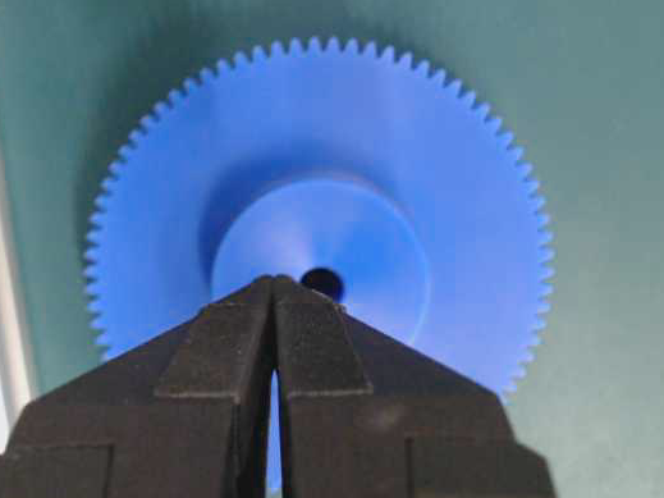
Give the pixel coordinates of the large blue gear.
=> (415, 147)
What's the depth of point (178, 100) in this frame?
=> 21.6 centimetres.
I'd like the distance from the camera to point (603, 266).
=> 24.2 centimetres.
